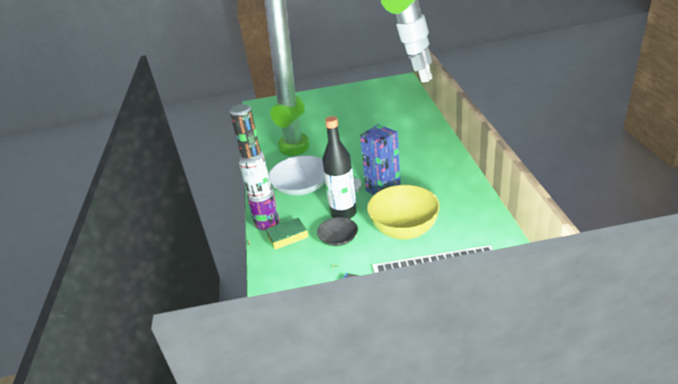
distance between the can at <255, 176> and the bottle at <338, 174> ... 0.22 metres.
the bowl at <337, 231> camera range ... 1.48 metres.
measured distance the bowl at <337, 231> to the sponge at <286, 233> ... 0.14 metres.
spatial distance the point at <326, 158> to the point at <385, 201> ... 0.21 metres.
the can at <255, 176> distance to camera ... 1.41 metres.
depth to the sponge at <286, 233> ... 1.46 metres.
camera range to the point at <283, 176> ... 1.71 metres.
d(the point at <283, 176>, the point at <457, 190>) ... 0.54 metres.
